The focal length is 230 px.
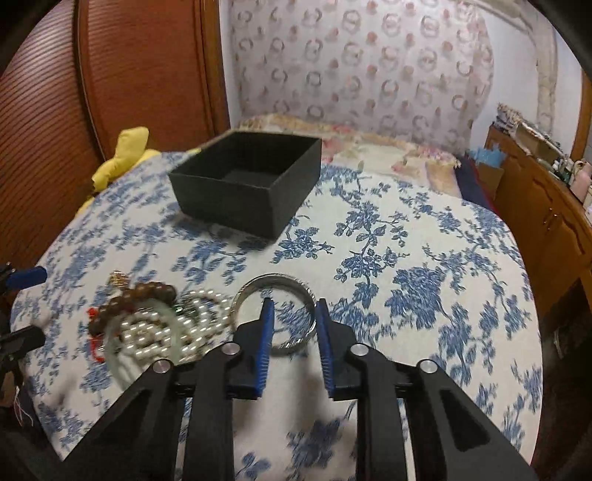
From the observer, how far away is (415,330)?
14.4 cm

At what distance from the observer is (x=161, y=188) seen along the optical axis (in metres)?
0.296

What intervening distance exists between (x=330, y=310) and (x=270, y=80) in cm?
221.1

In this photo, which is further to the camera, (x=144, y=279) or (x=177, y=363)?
(x=144, y=279)

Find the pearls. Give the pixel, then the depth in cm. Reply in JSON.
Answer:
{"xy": [163, 333], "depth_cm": 13.1}

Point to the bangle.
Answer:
[276,315]

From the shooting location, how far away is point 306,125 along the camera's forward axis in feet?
4.045

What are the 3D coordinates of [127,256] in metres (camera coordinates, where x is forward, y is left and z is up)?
(0.204, 0.186, -0.007)

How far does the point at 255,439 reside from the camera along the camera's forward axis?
0.327 ft

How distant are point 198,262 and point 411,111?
2035 mm

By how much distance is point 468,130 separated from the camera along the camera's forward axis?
1317 millimetres

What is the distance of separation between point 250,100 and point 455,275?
2.331 m

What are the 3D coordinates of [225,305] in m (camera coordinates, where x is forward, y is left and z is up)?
(0.164, 0.053, -0.042)

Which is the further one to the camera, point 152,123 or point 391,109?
point 391,109

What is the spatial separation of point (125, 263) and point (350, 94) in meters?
2.027

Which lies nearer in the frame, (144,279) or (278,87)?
(144,279)

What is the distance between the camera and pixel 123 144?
1.570ft

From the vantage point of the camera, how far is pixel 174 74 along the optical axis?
759 millimetres

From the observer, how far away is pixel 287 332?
0.150m
